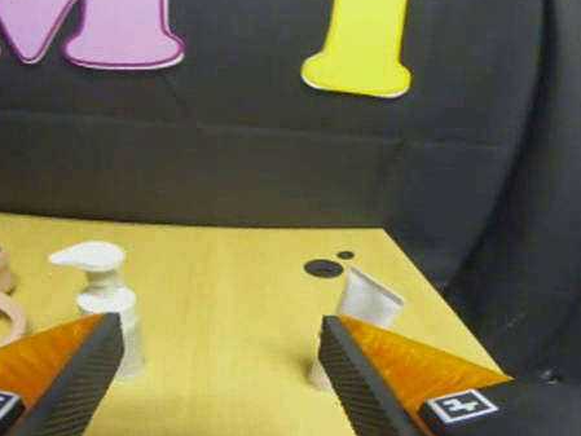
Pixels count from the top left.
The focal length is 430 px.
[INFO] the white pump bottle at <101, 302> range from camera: 28.4 centimeters
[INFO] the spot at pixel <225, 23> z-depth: 46.5 centimeters
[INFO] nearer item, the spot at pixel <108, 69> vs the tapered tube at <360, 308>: The tapered tube at <360, 308>
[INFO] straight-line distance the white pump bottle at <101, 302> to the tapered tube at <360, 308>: 19.6 centimeters
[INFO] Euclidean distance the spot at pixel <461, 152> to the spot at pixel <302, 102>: 30.3 centimeters
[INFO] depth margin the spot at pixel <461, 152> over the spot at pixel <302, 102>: 11.0 centimeters
